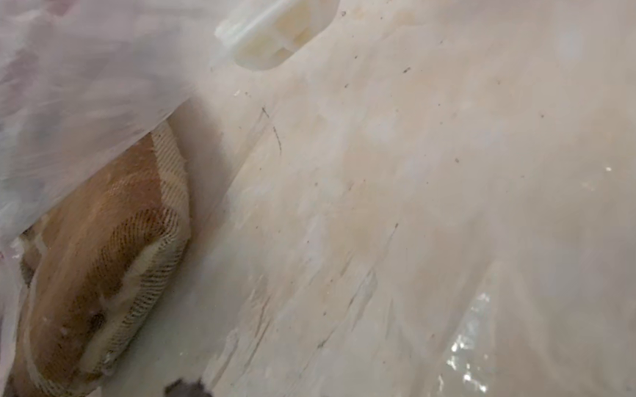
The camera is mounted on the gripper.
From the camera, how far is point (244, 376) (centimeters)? 24.1
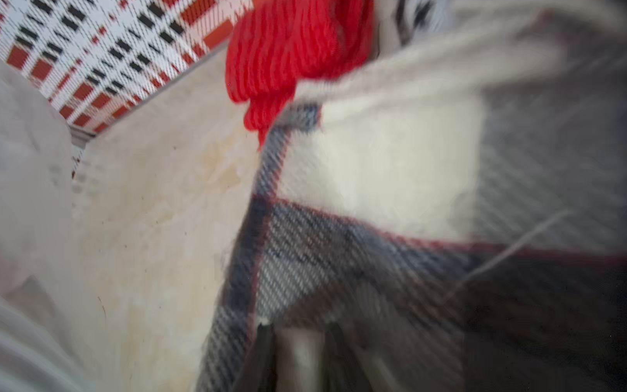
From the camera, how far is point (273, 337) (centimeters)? 7.9
